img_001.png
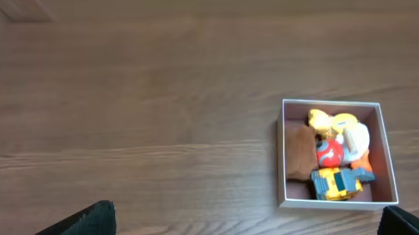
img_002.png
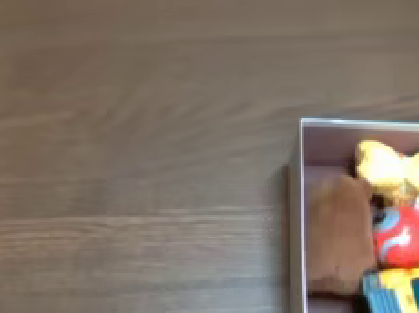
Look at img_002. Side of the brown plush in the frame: right.
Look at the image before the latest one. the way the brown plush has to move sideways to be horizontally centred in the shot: left.
